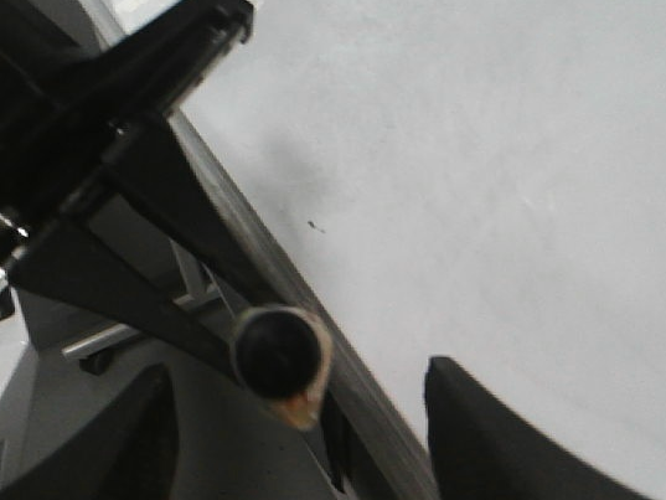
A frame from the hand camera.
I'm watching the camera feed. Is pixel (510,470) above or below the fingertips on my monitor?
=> In the frame, pixel (510,470) is below the fingertips.
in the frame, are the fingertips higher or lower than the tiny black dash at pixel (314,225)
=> The fingertips are lower in the frame.
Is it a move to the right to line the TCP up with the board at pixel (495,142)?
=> yes
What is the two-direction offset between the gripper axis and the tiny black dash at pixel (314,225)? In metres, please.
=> To line the gripper up with the tiny black dash at pixel (314,225) in its own frame, it should move 0.01 m to the right and 0.03 m down.
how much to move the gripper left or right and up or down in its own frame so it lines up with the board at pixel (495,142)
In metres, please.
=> Aligning the claw with the board at pixel (495,142) in the gripper's own frame takes 0.08 m to the right and 0.02 m up.
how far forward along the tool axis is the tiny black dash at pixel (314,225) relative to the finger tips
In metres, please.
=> In the gripper's forward direction, the gap from the tips to the tiny black dash at pixel (314,225) measures 0.19 m.
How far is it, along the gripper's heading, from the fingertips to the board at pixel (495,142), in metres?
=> Moving straight along its axis, the tool tip reaches the level of the board at pixel (495,142) after 0.15 m.
